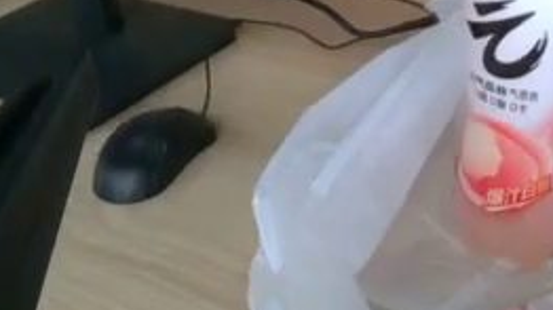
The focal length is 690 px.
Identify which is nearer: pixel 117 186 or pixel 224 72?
pixel 117 186

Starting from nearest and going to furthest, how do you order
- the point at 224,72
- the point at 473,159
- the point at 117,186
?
1. the point at 473,159
2. the point at 117,186
3. the point at 224,72

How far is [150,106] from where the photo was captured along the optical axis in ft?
1.658

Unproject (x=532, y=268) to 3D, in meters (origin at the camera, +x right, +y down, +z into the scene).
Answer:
(0.125, 0.056, 0.334)

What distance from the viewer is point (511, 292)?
32.5 cm

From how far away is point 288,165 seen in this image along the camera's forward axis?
320mm

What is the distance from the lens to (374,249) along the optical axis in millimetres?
319

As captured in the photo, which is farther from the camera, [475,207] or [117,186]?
[117,186]

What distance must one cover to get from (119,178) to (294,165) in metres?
0.133

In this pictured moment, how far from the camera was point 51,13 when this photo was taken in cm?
63.9

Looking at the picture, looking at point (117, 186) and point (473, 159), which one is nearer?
point (473, 159)

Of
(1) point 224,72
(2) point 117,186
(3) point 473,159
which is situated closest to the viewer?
(3) point 473,159

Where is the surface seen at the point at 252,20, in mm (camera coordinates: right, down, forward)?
(-21, -122, 614)

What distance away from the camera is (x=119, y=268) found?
370 millimetres

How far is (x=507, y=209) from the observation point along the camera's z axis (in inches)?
12.17

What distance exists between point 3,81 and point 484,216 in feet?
1.293

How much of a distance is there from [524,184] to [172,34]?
1.180 ft

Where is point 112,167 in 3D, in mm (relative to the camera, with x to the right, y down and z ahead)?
(-95, 7, 410)

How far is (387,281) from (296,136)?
8.1 centimetres

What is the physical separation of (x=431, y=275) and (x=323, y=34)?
29.9 cm

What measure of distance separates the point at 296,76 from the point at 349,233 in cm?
23.7

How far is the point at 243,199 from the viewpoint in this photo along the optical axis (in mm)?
409

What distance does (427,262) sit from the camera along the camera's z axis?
0.336 metres
